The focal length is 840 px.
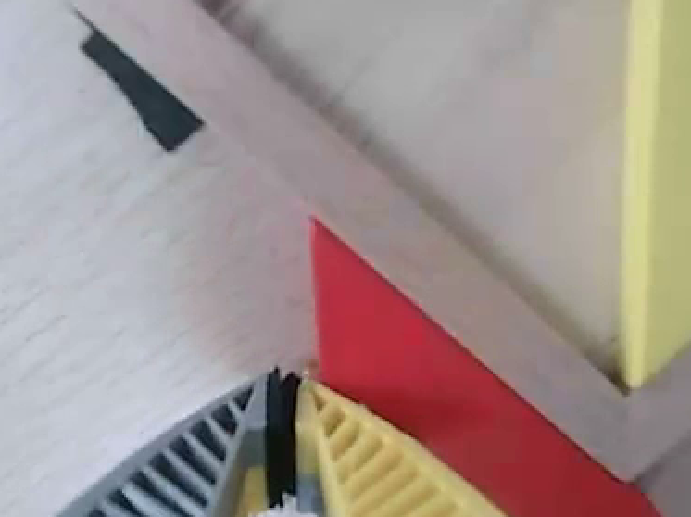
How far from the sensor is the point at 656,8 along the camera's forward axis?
109 mm

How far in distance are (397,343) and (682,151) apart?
47 millimetres

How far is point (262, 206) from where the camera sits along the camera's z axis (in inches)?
4.77

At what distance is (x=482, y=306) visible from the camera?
4.80 inches

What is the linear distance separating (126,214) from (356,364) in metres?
0.040

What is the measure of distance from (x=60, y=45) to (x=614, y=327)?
88 millimetres

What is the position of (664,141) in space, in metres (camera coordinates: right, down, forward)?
(0.042, -0.015, 0.114)

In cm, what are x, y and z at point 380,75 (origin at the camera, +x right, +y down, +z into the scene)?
(0.5, -2.5, 11.6)

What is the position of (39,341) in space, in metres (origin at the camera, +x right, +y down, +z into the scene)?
(-0.046, 0.013, 0.127)

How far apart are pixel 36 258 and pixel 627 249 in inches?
3.37

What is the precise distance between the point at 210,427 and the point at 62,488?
40 millimetres

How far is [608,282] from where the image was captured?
0.399ft

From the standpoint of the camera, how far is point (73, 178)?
0.121 meters

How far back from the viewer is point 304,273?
0.123 metres

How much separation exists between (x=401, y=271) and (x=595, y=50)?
39mm

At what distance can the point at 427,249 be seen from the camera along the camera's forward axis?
12.0 centimetres

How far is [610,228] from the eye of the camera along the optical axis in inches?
4.72

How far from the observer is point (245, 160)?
0.393ft
